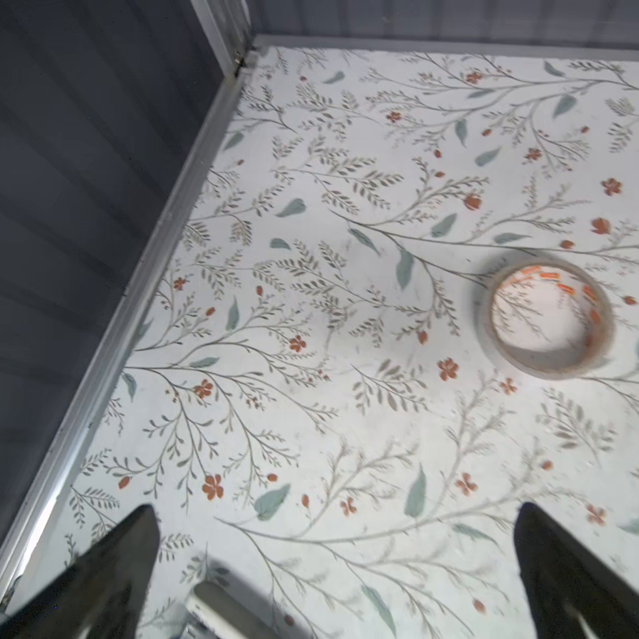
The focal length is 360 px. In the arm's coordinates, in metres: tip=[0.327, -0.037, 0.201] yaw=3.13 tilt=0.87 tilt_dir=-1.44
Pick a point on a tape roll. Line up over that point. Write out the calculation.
Tape roll: at (549, 322)
Spot straight below the gripper: (374, 496)
Gap right in the picture ≈ 0.145 m
Gap up in the picture ≈ 0.118 m
Picture right, in the arm's axes = (cos(yaw), sin(yaw)) = (cos(3.13), sin(3.13)) = (-1.000, 0.012)
Picture up, in the arm's axes = (-sin(yaw), cos(yaw)) = (-0.012, -1.000)
Move = gap right · picture right + gap up · picture up = 0.145 · (-1.000, 0.012) + 0.118 · (-0.012, -1.000) = (-0.146, -0.116) m
New position = tip + move = (0.327, -0.037) + (-0.146, -0.116) = (0.181, -0.153) m
Length of the move = √((-0.146)² + (-0.116)²) = 0.186 m
Already lined up (within 0.02 m)? 0.186 ≥ 0.02, so no
